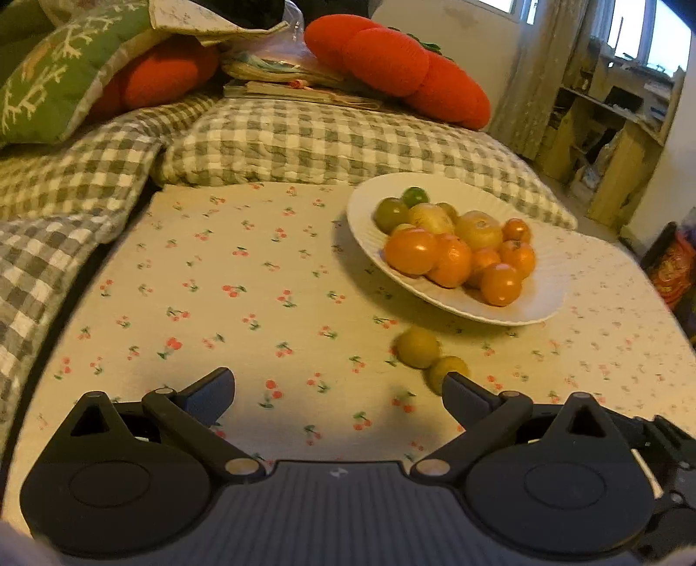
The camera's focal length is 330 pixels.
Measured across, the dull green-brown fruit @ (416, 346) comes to 2.7 cm.
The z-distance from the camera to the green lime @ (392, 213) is 25.3 cm.
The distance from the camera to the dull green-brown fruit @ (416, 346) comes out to 19.9 cm.
